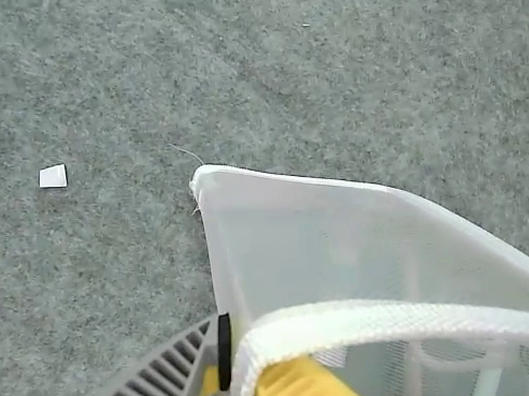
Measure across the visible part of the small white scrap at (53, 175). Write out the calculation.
Real size ≈ 1.5 cm
Opposite edges: (39, 177), (66, 175)
Apparent size = √((66 - 39)² + (177 - 175)²) = 27 px
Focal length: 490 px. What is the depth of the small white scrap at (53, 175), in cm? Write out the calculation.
Distance = focal length × real size / apparent size = 490 × 1.5 / 27 = 27.2 cm
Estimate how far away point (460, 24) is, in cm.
31.7
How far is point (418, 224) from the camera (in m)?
0.29
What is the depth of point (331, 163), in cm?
29.9
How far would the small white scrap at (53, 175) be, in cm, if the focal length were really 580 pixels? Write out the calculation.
Distance = focal length × real size / apparent size = 580 × 1.5 / 27 = 32.2 cm
